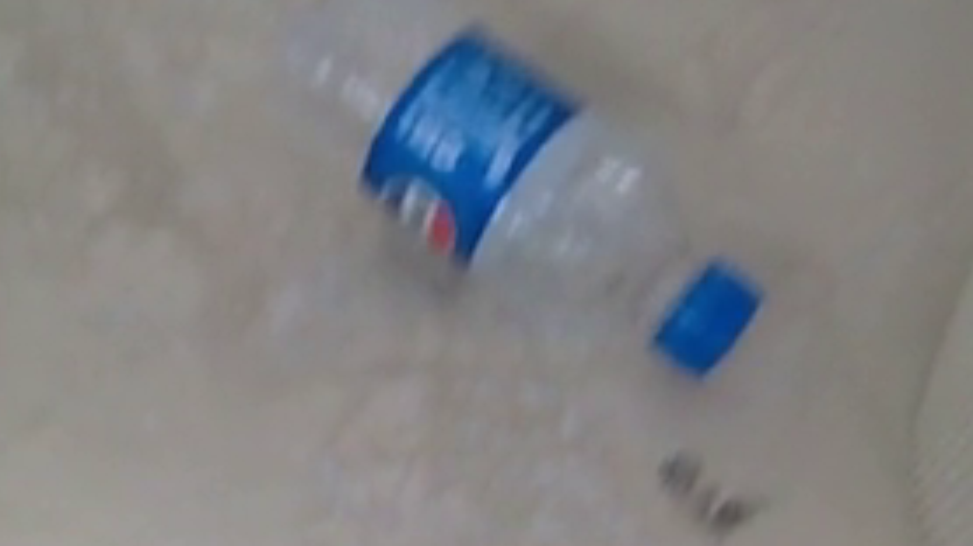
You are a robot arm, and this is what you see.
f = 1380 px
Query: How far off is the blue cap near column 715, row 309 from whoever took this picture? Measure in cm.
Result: 37.6 centimetres
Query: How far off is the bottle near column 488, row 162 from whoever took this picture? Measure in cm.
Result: 37.4 centimetres
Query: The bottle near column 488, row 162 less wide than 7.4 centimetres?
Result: Yes
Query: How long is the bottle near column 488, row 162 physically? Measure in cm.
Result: 15.3 centimetres
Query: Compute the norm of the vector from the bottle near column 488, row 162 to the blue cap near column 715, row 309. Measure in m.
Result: 0.074 metres
